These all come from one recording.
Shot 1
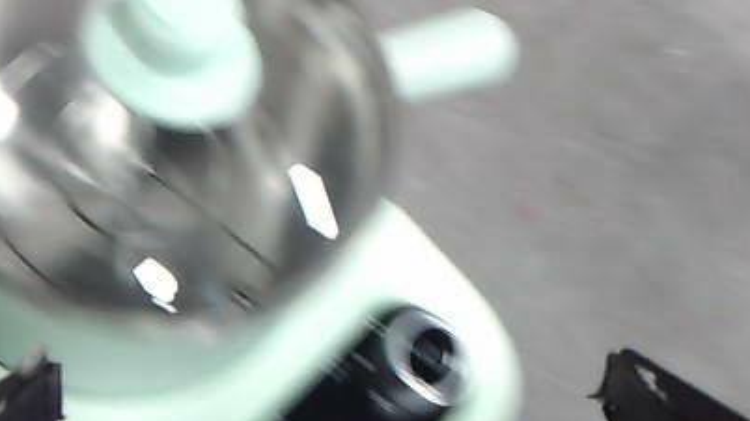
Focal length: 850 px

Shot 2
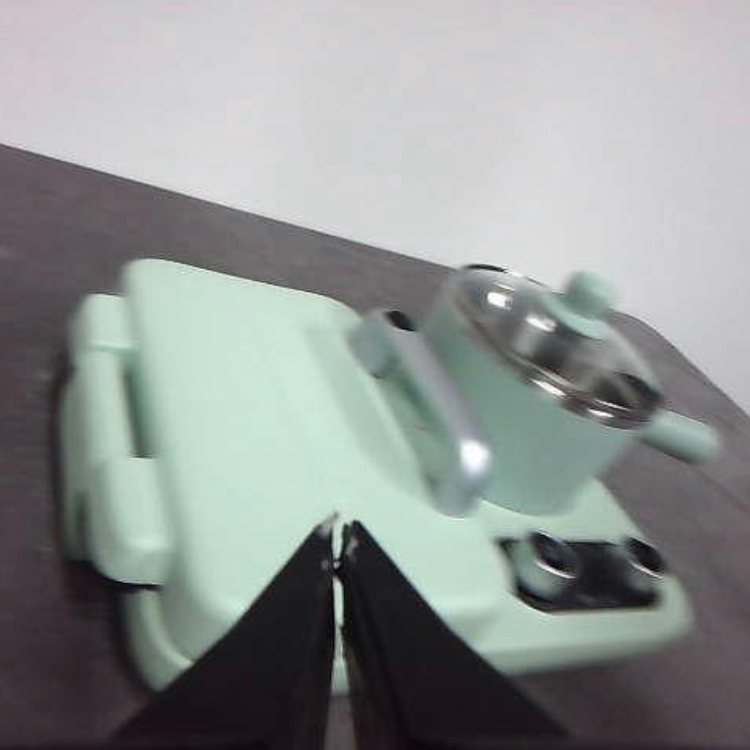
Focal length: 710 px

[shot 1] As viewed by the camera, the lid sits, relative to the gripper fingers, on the left.
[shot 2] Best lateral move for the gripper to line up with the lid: right.
